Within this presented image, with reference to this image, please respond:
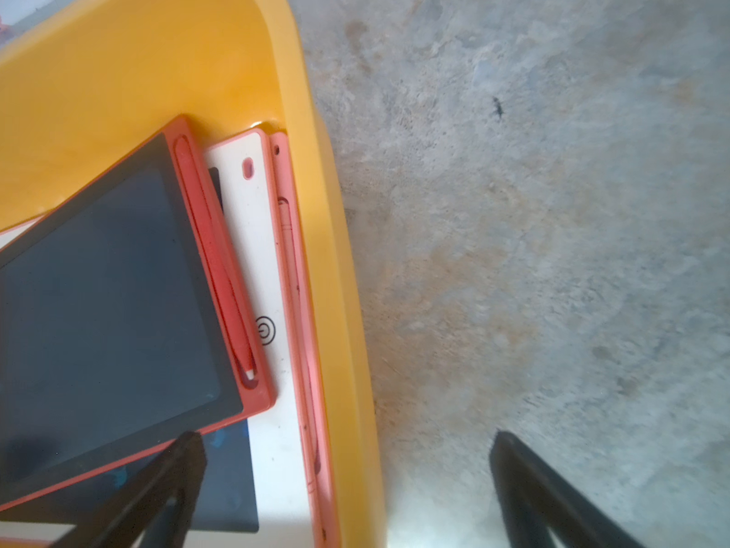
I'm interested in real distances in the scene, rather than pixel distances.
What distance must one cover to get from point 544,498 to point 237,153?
0.167 m

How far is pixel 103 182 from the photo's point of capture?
6.26 inches

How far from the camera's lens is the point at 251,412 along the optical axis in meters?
0.133

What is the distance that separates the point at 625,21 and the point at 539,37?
0.095 ft

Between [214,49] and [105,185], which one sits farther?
[105,185]

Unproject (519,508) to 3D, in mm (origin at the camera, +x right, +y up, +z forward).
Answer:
(42, -59, 84)

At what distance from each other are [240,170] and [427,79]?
96mm

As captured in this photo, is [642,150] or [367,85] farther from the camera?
[367,85]

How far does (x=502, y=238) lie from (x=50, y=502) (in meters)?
0.269

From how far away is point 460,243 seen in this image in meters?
0.130

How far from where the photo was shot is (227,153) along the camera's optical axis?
0.152 meters

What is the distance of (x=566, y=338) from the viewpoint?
0.123 m

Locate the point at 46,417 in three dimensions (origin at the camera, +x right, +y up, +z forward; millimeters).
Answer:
(-175, -73, 161)

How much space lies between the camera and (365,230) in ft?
0.461

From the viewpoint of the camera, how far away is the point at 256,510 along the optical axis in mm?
137

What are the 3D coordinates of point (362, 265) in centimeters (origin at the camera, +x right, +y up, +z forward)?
(-0.2, 0.4, 14.0)

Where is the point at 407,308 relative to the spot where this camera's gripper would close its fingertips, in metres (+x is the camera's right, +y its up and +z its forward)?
(0.021, 0.037, 0.038)

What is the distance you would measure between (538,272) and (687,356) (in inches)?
2.11

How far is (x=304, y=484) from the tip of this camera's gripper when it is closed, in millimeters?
57

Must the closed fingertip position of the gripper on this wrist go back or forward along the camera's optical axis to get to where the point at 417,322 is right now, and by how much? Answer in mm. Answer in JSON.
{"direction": "forward", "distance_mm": 37}

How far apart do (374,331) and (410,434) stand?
0.138ft

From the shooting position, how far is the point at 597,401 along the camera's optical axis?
119mm

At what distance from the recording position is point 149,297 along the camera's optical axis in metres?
0.146

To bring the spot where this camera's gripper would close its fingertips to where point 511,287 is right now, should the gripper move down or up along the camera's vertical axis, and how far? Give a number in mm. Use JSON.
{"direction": "up", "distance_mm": 45}

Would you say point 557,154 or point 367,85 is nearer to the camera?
point 557,154
